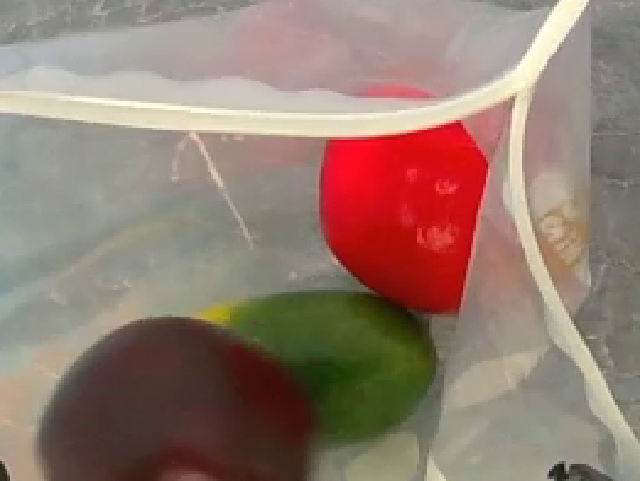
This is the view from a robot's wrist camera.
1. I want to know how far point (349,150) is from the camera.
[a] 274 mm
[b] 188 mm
a
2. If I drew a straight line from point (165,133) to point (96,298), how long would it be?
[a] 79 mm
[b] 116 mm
a
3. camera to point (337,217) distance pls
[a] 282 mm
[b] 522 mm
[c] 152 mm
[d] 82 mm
a
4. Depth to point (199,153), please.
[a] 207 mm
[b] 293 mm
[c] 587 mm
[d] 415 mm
d
